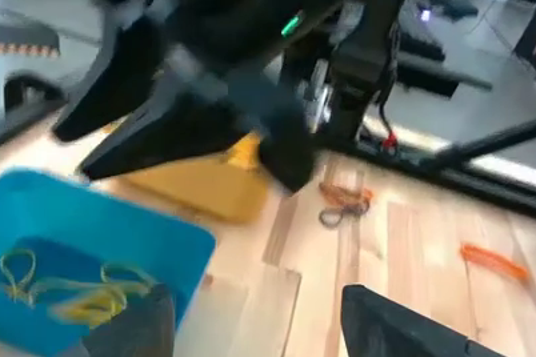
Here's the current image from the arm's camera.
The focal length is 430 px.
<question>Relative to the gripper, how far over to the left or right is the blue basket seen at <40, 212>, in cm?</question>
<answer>Around 17.0cm left.</answer>
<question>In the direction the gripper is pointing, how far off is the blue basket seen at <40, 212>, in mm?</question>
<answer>Around 263mm to go.</answer>
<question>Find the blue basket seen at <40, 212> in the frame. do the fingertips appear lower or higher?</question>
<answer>In the frame, the fingertips appear lower than the blue basket seen at <40, 212>.</answer>
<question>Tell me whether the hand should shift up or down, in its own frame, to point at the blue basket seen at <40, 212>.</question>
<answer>Go down.</answer>
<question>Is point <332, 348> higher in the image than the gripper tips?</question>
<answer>No.</answer>
